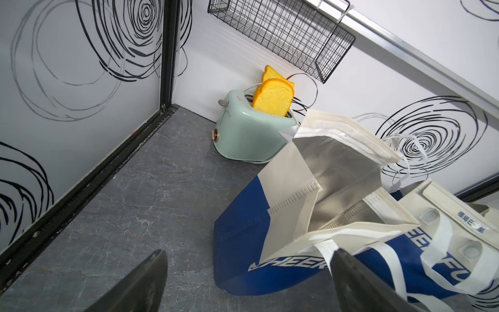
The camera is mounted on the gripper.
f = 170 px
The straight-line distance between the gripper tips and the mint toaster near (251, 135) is 40.0 cm.
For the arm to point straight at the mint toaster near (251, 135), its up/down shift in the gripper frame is 7.9 cm down.
